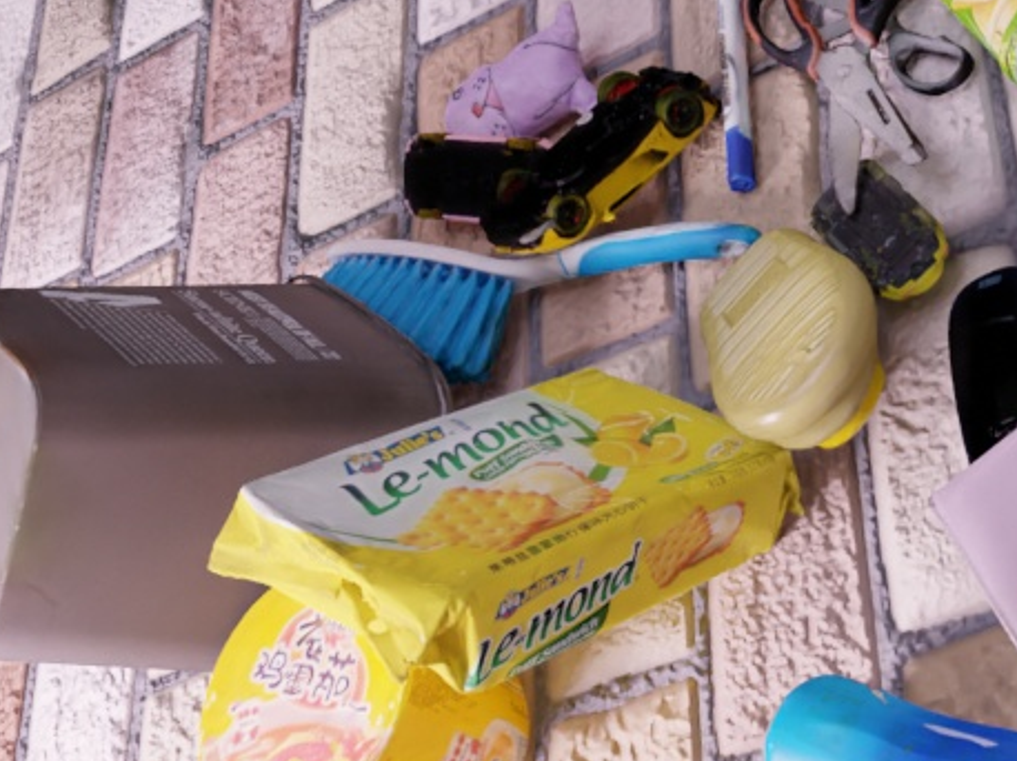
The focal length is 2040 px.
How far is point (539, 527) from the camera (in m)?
0.921
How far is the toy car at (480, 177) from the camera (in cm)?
119.7
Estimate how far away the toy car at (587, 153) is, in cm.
112.8
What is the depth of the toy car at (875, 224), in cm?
102.2
